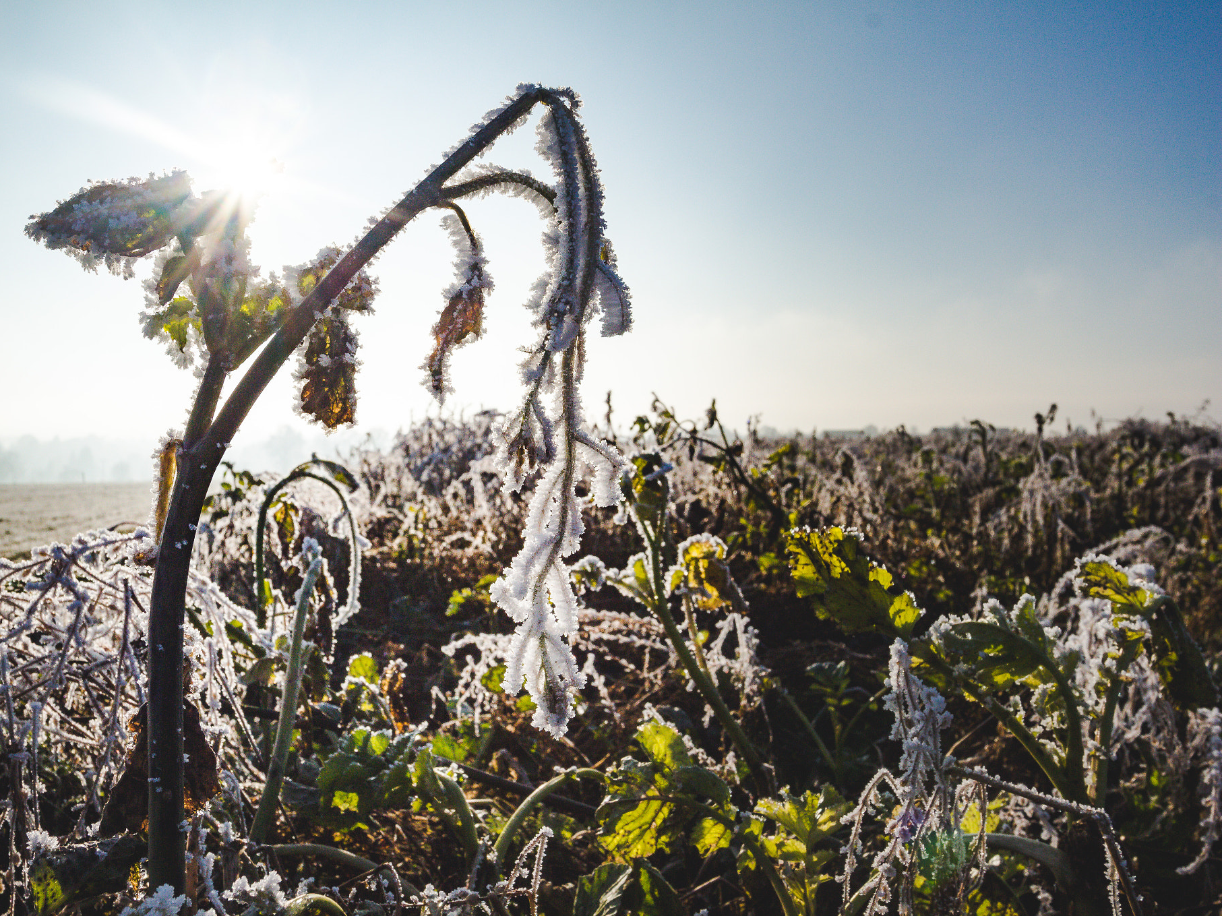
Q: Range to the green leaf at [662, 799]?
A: 59.8 centimeters
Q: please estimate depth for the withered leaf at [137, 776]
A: 39.3 centimeters
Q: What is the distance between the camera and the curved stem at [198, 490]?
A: 34.9 centimeters
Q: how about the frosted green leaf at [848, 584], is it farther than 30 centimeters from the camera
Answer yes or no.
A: Yes
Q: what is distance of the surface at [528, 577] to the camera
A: 35.3 centimeters
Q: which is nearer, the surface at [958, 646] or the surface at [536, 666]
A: The surface at [536, 666]
